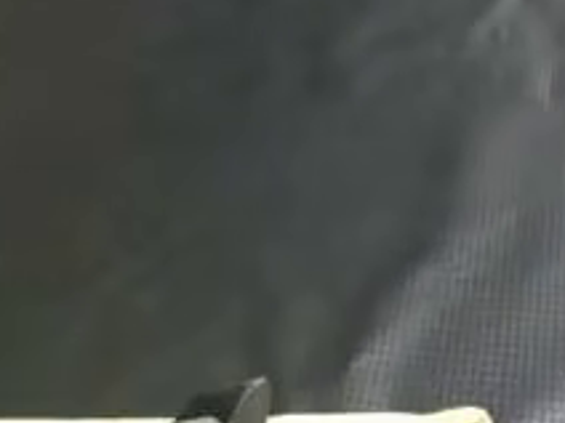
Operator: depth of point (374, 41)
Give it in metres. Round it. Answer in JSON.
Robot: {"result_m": 0.38}
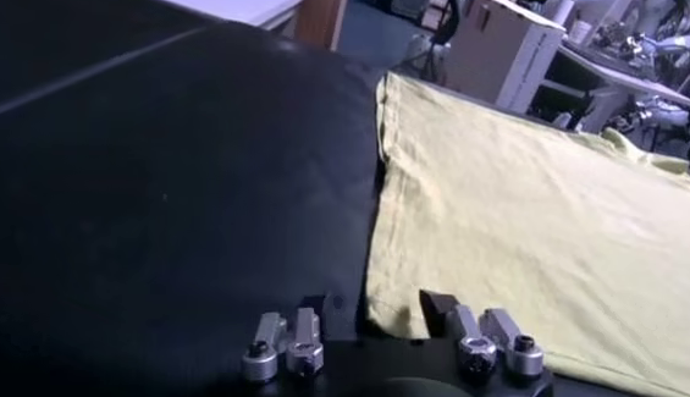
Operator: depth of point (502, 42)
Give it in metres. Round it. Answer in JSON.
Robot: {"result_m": 1.29}
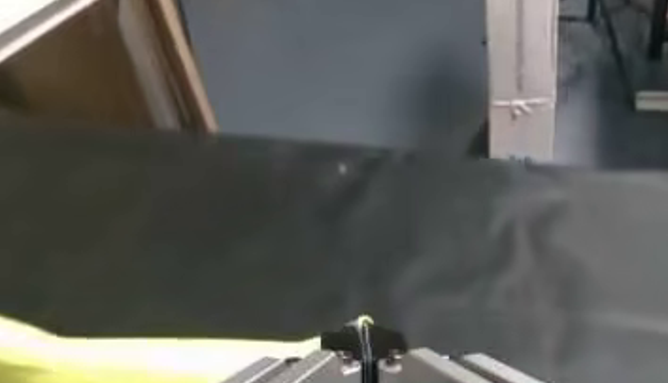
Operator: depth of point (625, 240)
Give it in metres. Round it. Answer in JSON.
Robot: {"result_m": 0.37}
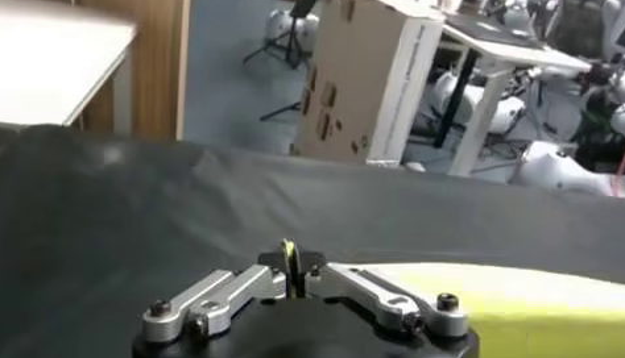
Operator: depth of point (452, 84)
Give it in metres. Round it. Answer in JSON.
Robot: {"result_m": 2.99}
